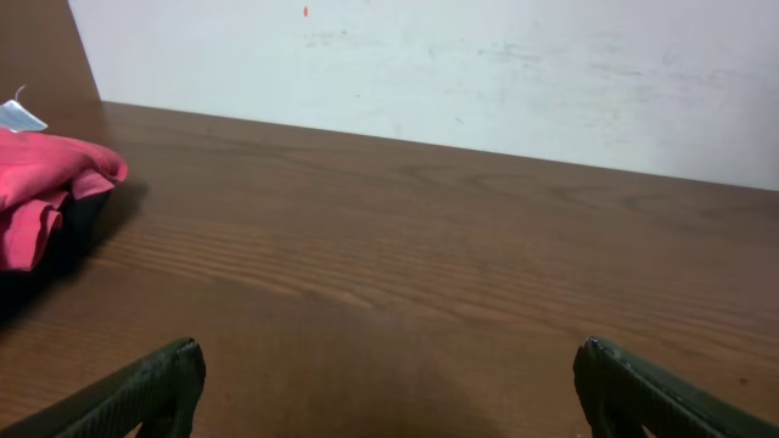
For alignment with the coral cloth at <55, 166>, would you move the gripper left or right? Left.
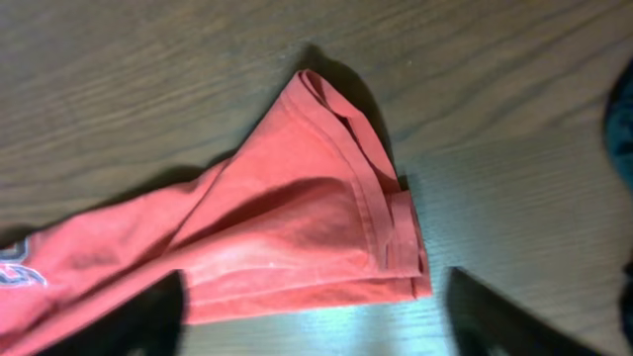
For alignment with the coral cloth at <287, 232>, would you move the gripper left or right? Left.
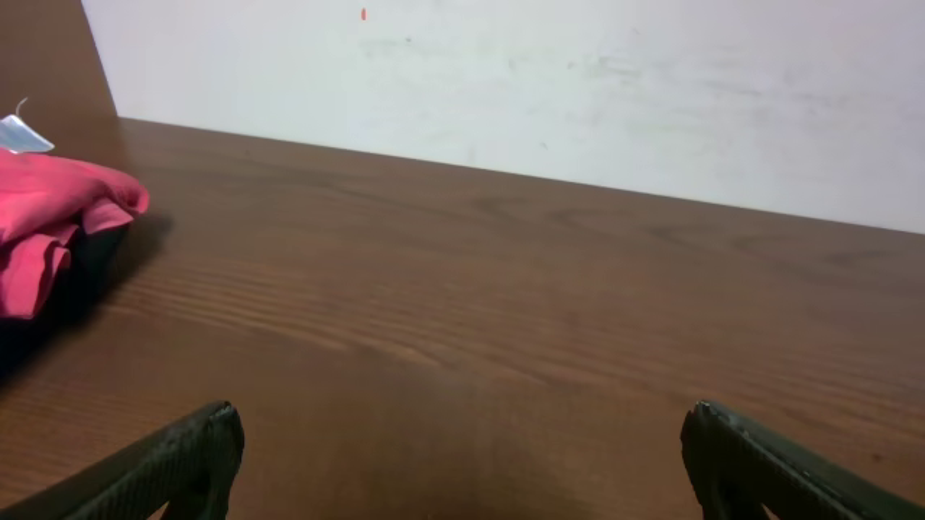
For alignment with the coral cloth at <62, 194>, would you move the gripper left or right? Left.
